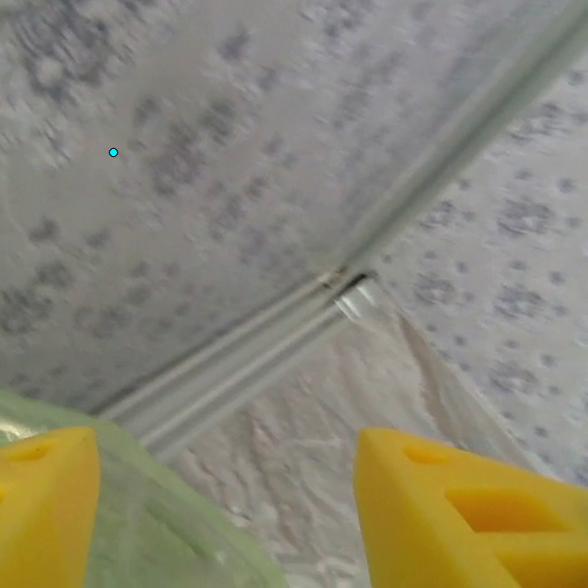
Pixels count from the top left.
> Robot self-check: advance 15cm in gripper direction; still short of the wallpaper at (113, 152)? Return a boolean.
false
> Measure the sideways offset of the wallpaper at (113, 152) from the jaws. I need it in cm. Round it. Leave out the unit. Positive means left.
4
